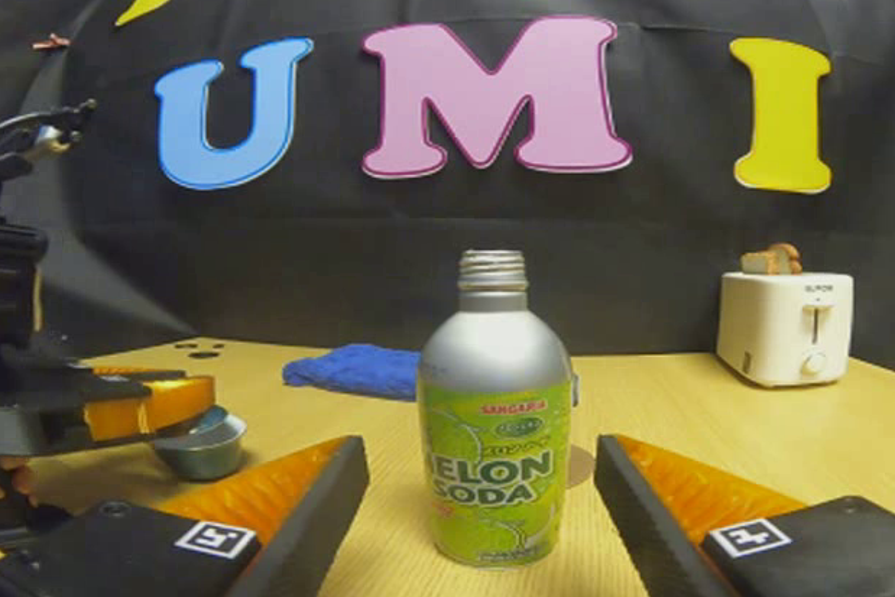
If the white toaster stays put, which way does the bottle go to reach it, right or left?
right
If the fingers spread to 20 cm, is the bottle too wide for them? Write 1 for yes and 0 for no.
0
Hey, can you tell me whether the bottle is closer to the camera or farther from it than the white toaster?
closer
